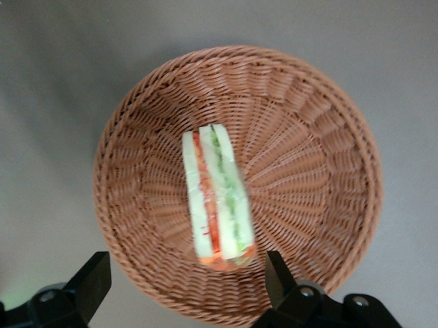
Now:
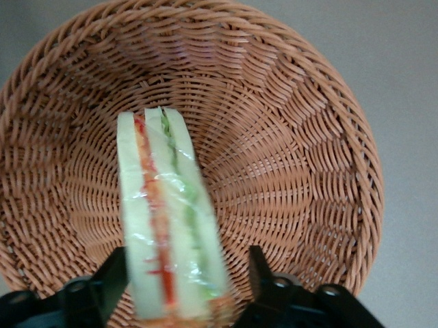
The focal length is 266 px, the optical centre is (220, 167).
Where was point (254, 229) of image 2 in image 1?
[290, 203]
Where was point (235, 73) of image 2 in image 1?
[261, 92]
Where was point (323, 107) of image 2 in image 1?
[328, 108]
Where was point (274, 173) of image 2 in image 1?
[298, 159]
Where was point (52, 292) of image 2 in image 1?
[150, 270]
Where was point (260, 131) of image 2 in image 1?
[284, 130]
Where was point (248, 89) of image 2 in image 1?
[272, 102]
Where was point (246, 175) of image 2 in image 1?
[278, 164]
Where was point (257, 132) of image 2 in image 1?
[282, 131]
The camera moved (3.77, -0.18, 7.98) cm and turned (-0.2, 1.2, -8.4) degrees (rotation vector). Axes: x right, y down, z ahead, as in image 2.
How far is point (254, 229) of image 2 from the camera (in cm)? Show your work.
In image 1: (290, 203)
Lens distortion: small
Without the rotation = (290, 203) rotated by (0.2, -1.2, 8.4) degrees = (278, 211)
Disparity in x = 278 − 254 = 24 px
Pixels from centre = 278 − 220 = 58 px
Depth = (focal length × move right − pixels from centre × move ahead) ÷ disparity = (266 × 3.77 − 58 × 7.98) ÷ 24 = (1002.82 − 462.84) ÷ 24 = 539.98 ÷ 24 = 22.5 cm
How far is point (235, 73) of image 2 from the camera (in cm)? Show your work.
In image 1: (261, 92)
Lens distortion: small
Without the rotation = (261, 92) rotated by (0.2, -1.2, 8.4) degrees = (266, 98)
Disparity in x = 266 − 235 = 31 px
Pixels from centre = 266 − 220 = 46 px
Depth = (focal length × move right − pixels from centre × move ahead) ÷ disparity = (266 × 3.77 − 46 × 7.98) ÷ 31 = (1002.82 − 367.08) ÷ 31 = 635.74 ÷ 31 = 20.5 cm
